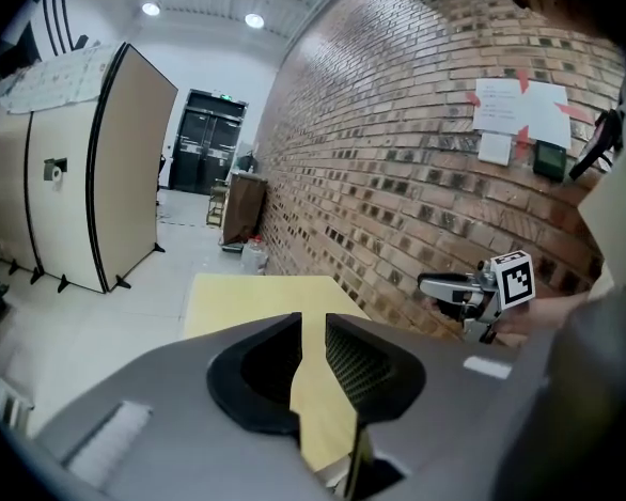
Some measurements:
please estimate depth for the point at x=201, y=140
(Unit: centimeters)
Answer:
Close to 355.6cm.
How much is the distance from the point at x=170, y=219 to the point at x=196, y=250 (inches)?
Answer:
approx 49.5in
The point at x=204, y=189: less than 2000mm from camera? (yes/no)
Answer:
no
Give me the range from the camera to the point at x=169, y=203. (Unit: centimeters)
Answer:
It's 288.7cm away.
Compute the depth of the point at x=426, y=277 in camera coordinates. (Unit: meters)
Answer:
The camera is 0.258m from the point at x=426, y=277.
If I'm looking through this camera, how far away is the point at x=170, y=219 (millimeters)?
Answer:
The depth is 2299mm.
